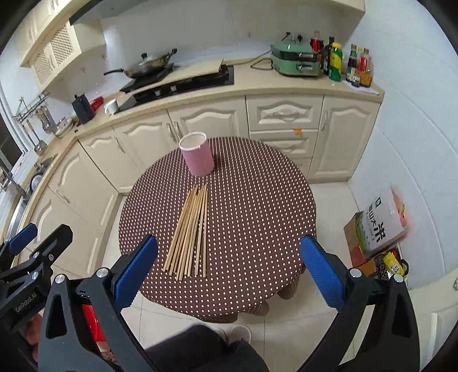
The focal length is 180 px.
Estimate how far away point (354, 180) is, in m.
1.114
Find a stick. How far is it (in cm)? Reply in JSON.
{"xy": [185, 205], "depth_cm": 46.2}
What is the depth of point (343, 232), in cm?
99.6
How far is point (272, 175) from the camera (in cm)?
48.7
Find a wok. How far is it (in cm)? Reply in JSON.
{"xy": [150, 65], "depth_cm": 76.1}
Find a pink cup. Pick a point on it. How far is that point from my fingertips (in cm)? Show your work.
Where the fingertips would meet: at (230, 235), depth ≈ 12.9 cm
Pink cup: at (201, 167), depth ≈ 50.4 cm
Forward = object depth − fingertip depth = 50.4 − 12.9 = 37.5 cm
Right of the fingertips ≈ -8.0 cm
Down from the fingertips ≈ -9.3 cm
Distance = √(forward² + right² + down²) = √(37.5² + (-8.0)² + (-9.3)²) = 39.5 cm
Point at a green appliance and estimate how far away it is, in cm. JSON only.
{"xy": [293, 57], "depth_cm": 67.0}
